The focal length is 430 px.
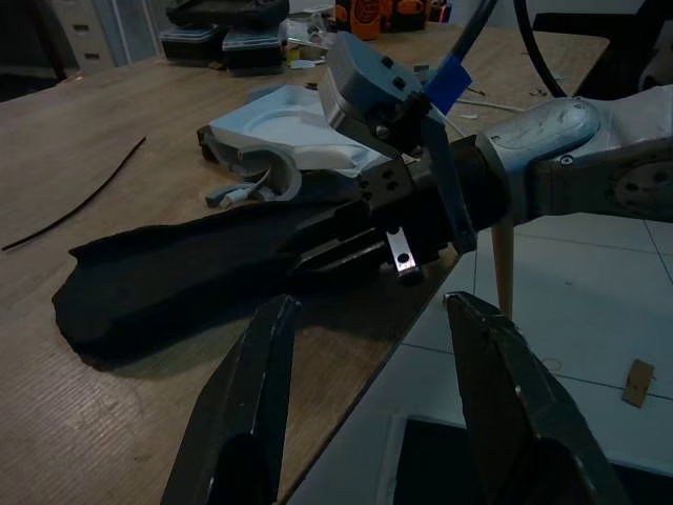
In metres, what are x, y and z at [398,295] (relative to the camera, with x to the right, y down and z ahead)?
(0.039, 0.029, 0.287)

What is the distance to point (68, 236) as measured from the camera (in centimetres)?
33.8

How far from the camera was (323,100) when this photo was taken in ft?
0.679

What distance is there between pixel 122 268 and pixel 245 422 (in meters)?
0.253

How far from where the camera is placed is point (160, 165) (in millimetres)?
428

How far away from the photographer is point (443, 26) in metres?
0.857

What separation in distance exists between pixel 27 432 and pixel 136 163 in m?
0.290

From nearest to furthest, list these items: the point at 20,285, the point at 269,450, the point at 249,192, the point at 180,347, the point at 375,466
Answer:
1. the point at 269,450
2. the point at 180,347
3. the point at 20,285
4. the point at 249,192
5. the point at 375,466

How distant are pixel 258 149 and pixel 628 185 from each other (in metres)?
0.268

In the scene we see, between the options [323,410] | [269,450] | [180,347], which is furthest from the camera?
[180,347]

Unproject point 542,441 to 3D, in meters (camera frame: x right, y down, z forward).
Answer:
(0.031, 0.028, 0.064)

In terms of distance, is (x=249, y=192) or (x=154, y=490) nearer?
(x=154, y=490)

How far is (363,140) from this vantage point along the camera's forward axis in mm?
201

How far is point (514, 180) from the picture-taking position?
0.232 meters

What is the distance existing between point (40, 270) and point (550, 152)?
1.127ft

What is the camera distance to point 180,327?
0.853ft

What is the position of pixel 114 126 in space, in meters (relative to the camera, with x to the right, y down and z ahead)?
(-0.269, -0.150, 0.507)

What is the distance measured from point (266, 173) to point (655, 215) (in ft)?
0.914

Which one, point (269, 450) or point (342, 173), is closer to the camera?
point (269, 450)

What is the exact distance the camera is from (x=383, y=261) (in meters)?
0.261

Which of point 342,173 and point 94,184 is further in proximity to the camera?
point 94,184

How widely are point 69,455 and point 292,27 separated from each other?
2.378 feet

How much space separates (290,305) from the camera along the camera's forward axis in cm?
9.8
